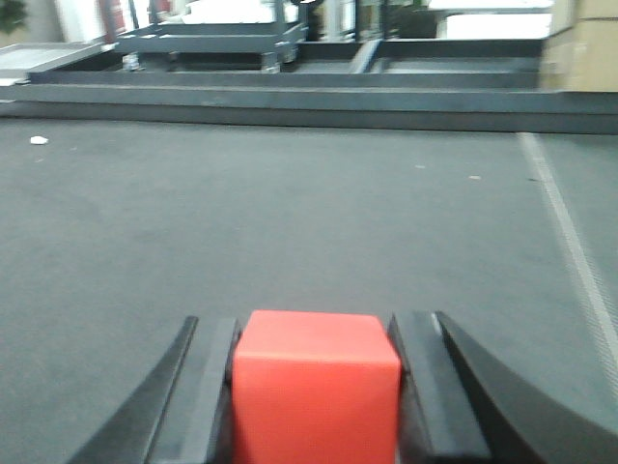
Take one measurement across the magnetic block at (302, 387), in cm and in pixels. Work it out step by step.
True size ≈ 3.1 cm
Edges: (233, 387), (398, 387)
Size in the image = 398 - 233 = 165 px
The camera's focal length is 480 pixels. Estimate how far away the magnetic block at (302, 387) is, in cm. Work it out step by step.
Depth = focal length · true size / size in the image = 480 · 3.1 / 165 = 9.0 cm
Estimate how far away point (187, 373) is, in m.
0.088
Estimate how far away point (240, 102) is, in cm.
102.0
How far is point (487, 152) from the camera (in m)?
0.857
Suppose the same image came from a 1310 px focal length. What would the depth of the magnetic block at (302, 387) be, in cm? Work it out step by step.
Depth = focal length · true size / size in the image = 1310 · 3.1 / 165 = 24.6 cm
